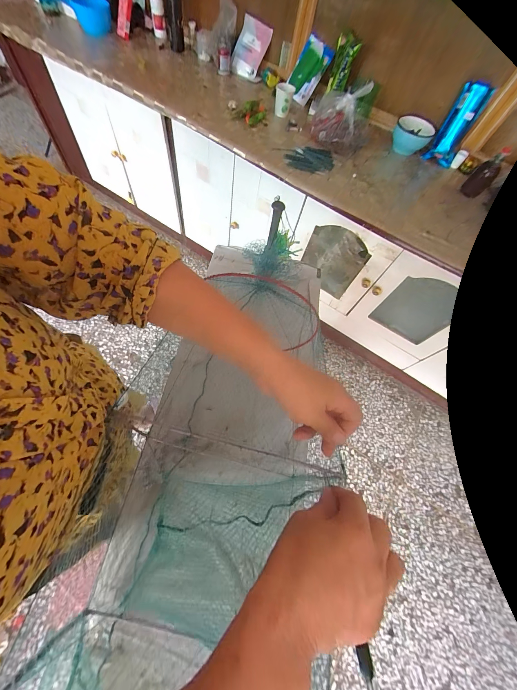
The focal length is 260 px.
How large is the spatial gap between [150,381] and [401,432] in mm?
1185

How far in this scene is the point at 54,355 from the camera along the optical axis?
20.8 centimetres

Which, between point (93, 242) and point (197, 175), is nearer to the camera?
point (93, 242)

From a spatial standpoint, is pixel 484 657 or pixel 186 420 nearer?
pixel 186 420

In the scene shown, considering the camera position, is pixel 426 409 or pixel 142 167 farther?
pixel 426 409

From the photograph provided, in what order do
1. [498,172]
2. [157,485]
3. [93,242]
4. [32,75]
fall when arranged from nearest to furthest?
[93,242]
[157,485]
[498,172]
[32,75]

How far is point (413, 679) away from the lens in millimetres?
935

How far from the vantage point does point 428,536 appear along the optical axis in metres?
1.107

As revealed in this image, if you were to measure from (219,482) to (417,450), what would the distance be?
112.4 centimetres

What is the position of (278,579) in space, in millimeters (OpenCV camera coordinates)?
(13, 155, 188)

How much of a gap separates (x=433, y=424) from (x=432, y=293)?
0.711 metres

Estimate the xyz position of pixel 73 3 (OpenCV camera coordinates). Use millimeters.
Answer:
(-712, -1316, 856)

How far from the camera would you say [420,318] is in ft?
3.376

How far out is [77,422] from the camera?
24.5 cm

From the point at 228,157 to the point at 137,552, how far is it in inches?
42.77

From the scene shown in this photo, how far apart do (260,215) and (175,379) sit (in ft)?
2.601

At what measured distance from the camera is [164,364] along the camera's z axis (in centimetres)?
122.2

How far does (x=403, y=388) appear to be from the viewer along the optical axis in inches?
53.89

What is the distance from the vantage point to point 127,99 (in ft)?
2.856

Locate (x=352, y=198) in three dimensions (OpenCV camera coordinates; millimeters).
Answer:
(308, -492, 833)

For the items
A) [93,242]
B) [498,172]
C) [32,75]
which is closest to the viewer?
[93,242]

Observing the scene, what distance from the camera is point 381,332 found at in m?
1.179

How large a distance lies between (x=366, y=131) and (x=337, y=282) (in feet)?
1.917
